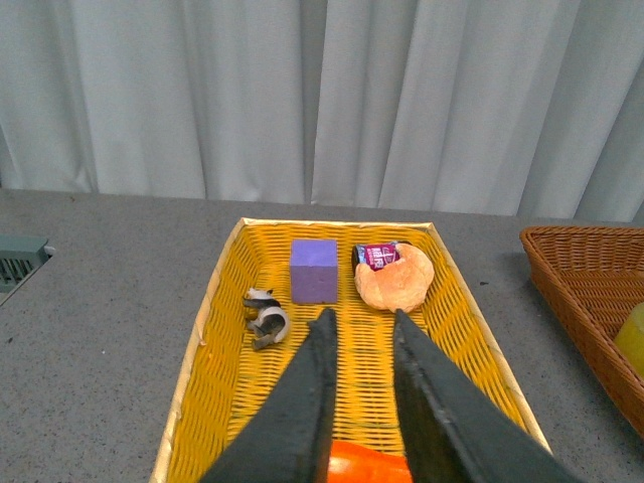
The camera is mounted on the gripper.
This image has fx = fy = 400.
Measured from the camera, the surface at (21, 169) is 71.7 centimetres away.
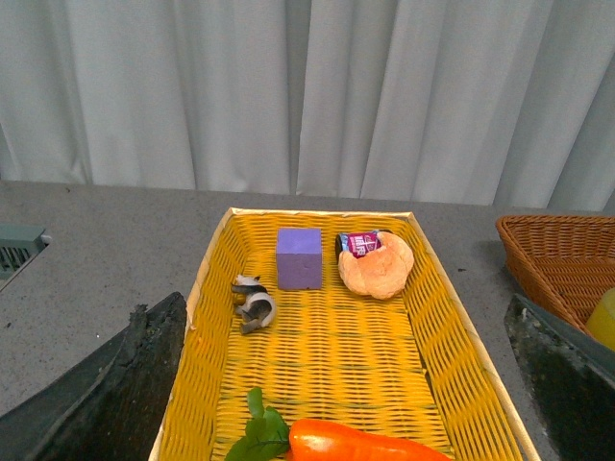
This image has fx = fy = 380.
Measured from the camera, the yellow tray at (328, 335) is 43.8 centimetres away.
